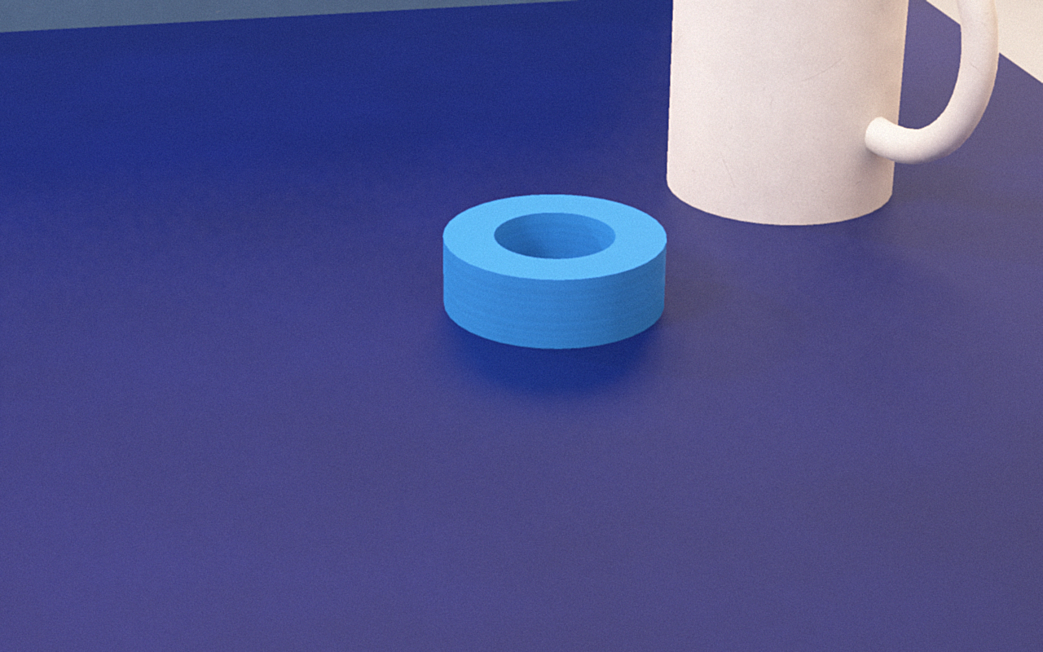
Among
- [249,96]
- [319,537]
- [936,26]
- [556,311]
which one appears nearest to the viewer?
[319,537]

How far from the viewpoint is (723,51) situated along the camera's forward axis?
587 millimetres

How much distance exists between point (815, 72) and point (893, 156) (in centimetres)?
3.4

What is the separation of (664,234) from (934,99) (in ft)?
0.65

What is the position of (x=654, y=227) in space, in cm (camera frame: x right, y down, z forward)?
(3.5, -2.6, 54.9)

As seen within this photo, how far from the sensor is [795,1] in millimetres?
573

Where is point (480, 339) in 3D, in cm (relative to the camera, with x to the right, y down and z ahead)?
(-1.1, 0.3, 53.0)

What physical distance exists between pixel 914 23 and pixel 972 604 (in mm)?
411

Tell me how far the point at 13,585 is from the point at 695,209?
0.853 feet

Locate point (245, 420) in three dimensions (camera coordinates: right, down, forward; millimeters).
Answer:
(-65, 22, 488)

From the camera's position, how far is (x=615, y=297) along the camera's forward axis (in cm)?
52.4

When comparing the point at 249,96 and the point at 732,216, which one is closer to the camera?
the point at 732,216

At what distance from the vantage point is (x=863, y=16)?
580 mm

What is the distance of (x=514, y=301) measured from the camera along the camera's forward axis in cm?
52.2

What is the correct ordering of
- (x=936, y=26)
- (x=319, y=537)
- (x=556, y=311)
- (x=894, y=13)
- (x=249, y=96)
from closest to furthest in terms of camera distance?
(x=319, y=537)
(x=556, y=311)
(x=894, y=13)
(x=249, y=96)
(x=936, y=26)

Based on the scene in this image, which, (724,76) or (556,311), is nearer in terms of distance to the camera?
(556,311)

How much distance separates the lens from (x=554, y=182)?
2.071 feet

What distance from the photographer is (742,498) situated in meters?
0.46

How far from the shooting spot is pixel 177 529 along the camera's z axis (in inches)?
17.43

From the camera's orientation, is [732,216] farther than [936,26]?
No

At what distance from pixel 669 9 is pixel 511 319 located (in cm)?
30.9

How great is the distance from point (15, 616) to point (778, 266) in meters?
0.25

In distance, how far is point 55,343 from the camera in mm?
526
